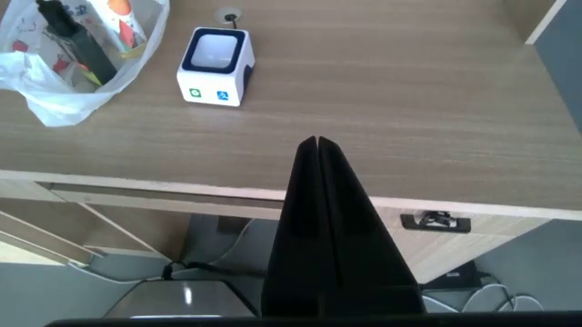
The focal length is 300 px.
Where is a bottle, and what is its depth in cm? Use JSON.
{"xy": [69, 33], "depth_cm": 43.7}
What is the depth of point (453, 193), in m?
0.41
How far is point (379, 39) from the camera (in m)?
0.58
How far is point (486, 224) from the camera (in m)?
0.47
